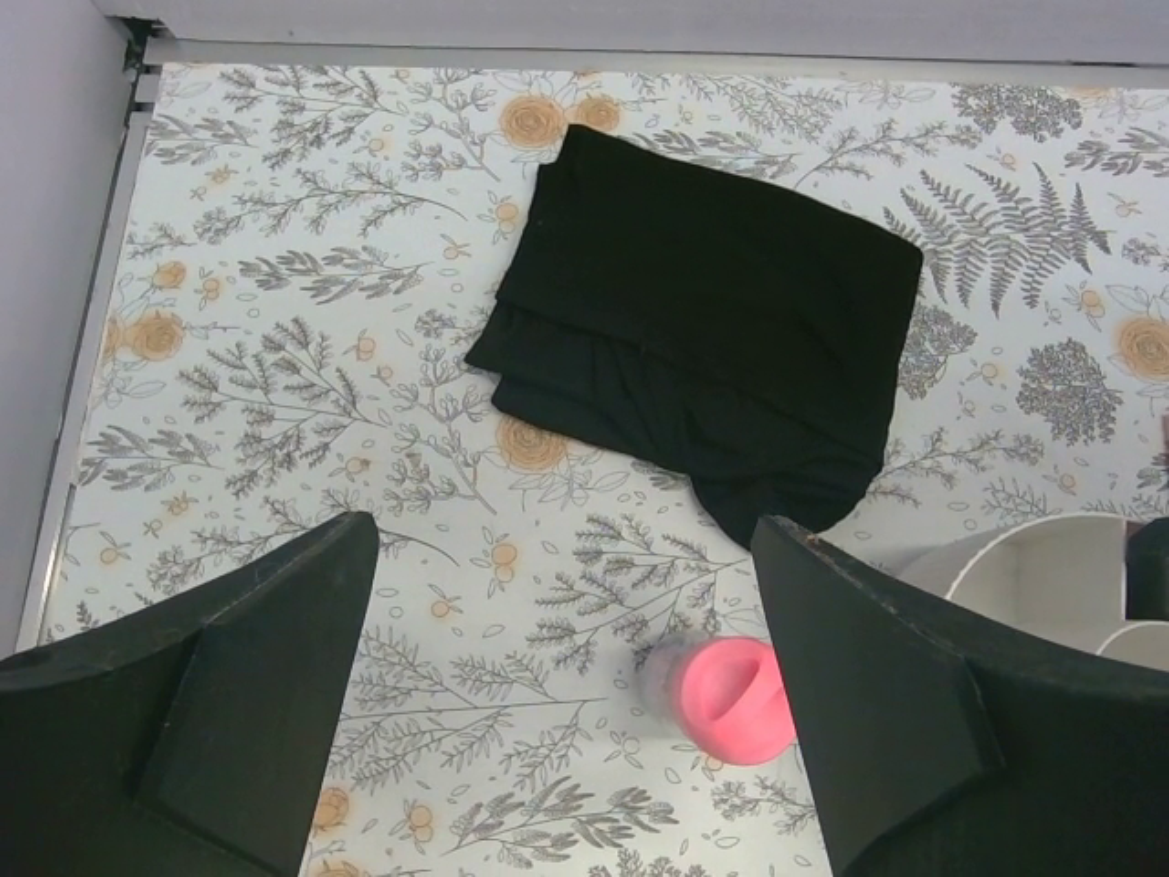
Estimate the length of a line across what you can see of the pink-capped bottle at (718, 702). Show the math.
Actual size: about 3.8 cm
Edges: (718, 638), (718, 757)
Size in the image = 757 - 638 = 119 px
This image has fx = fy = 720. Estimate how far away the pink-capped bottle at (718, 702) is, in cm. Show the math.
Depth = focal length * actual size / size in the image = 720 * 3.8 / 119 = 23.0 cm
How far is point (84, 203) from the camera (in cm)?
43.9
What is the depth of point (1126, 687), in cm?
6.1
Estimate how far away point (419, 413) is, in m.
0.393
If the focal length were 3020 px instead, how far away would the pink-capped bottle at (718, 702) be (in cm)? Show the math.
Depth = focal length * actual size / size in the image = 3020 * 3.8 / 119 = 96.4 cm
